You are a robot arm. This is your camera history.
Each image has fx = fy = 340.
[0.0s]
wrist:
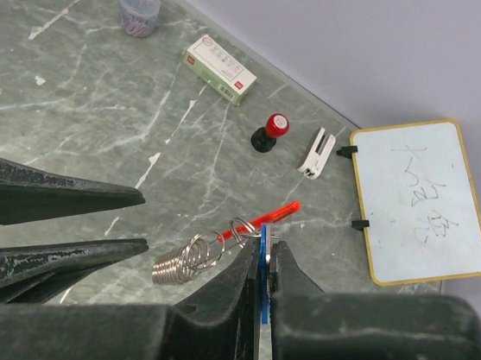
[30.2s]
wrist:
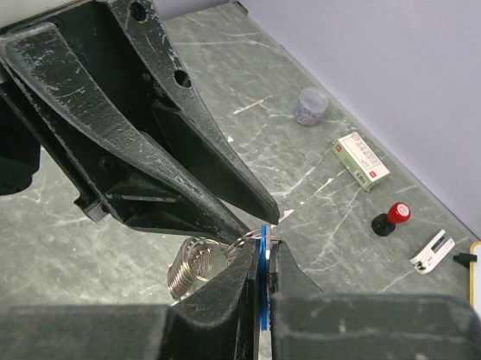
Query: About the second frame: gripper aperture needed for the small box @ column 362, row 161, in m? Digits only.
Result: 0.062
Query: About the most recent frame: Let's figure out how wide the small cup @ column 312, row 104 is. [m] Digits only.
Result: 0.056
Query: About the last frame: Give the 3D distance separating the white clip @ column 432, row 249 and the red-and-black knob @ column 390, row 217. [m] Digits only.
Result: 0.108
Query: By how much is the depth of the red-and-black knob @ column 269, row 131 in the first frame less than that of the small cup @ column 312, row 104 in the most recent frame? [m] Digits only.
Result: 0.132
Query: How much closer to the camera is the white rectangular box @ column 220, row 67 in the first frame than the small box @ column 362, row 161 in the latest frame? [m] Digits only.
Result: 0.105
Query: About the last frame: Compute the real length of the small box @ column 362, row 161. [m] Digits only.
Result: 0.115
